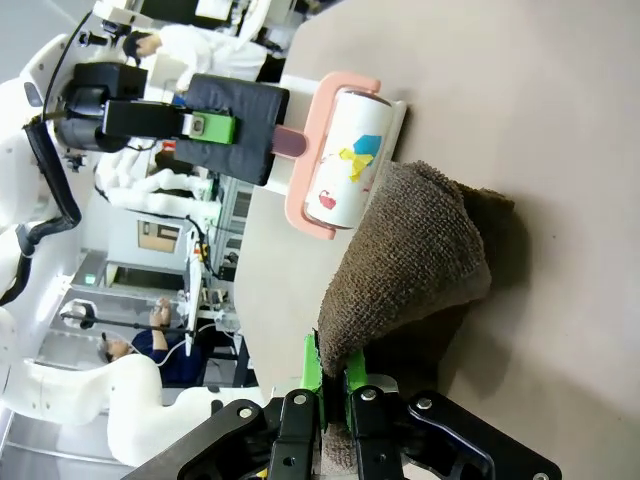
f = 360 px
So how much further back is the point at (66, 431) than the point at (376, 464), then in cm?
about 243.4 centimetres
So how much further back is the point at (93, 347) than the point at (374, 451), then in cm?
about 325.3 centimetres
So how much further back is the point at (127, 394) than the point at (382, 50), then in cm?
about 23.4 centimetres
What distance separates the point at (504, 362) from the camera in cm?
about 16.9 centimetres
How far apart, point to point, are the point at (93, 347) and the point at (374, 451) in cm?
about 422.2 centimetres
